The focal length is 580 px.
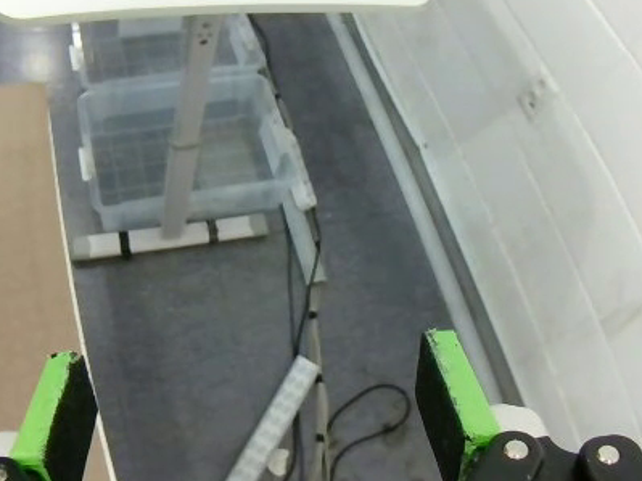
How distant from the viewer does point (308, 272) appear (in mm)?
1511

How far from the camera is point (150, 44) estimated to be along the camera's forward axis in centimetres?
172.0

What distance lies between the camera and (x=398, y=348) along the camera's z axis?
1480mm

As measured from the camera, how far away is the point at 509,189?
4.546 ft

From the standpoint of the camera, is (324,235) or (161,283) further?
(324,235)

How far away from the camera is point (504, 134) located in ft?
4.485

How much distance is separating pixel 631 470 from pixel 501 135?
4.522 ft

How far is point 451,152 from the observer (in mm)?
1584

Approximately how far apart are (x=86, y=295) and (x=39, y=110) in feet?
2.946

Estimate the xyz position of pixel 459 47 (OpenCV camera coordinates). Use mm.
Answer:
(371, -504, 1459)

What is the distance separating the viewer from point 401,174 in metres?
1.731

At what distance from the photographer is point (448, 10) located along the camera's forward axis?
146.5 cm

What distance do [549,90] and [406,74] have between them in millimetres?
611

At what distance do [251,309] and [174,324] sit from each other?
0.639 feet

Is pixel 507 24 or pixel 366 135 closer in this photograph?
pixel 507 24

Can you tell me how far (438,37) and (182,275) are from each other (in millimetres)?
939

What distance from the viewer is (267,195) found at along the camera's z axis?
1.526 meters

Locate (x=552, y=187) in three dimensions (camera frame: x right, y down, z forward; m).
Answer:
(0.523, -0.113, 1.245)

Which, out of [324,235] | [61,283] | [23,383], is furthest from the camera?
[324,235]

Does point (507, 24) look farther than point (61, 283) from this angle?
Yes

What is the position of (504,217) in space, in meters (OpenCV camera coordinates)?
(0.460, -0.052, 1.419)

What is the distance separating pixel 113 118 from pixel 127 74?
0.247 meters

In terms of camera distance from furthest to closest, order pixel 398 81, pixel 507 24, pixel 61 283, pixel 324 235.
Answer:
1. pixel 398 81
2. pixel 324 235
3. pixel 507 24
4. pixel 61 283
